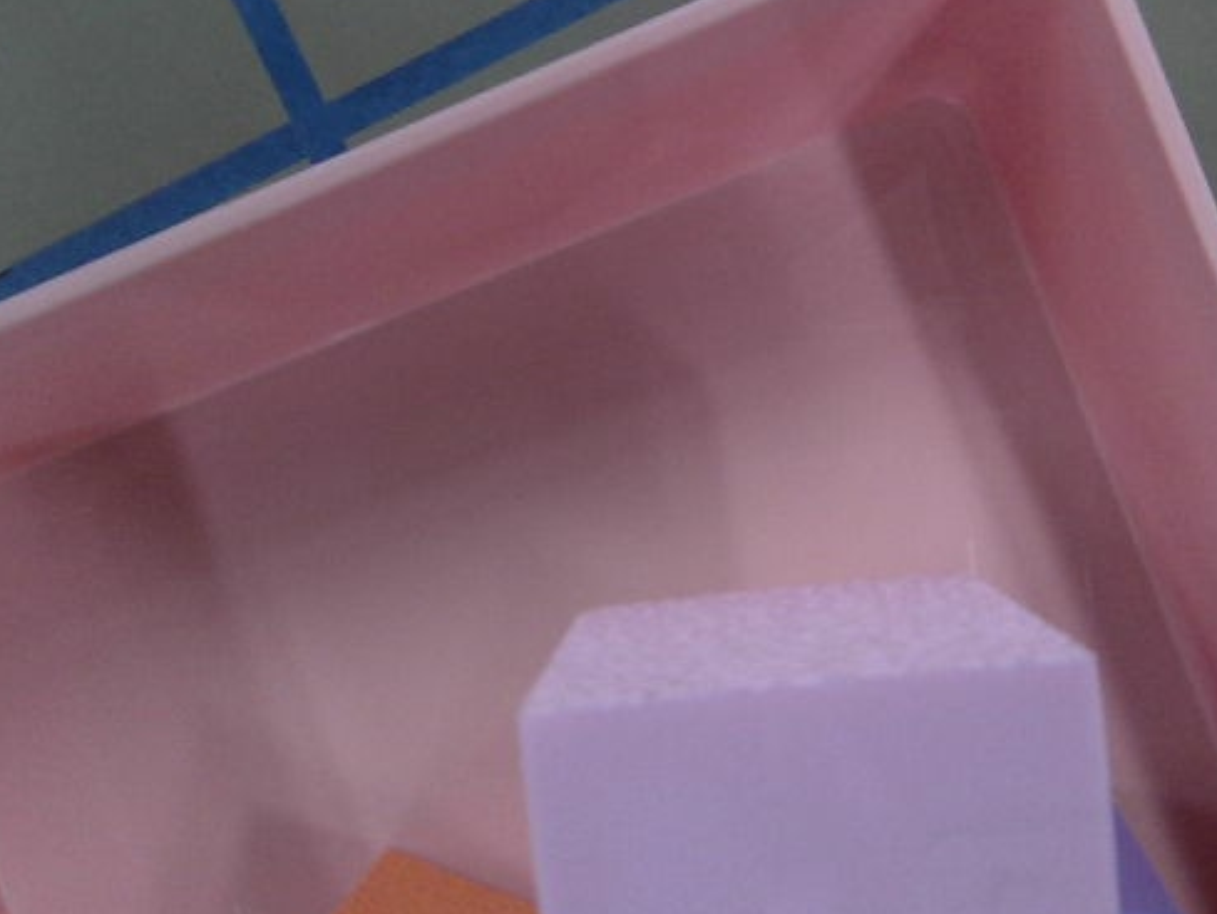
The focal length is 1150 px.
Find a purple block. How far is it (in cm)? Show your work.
Location: (835, 781)
Edges: (527, 779), (1106, 779)
Size in pixels = 1106 - 527 = 579 px
True size ~ 5.2 cm
Distance = focal length * true size / size in pixels = 1150 * 5.2 / 579 = 10.3 cm
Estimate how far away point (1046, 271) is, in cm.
26.6
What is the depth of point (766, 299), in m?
0.276
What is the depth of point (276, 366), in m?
0.286
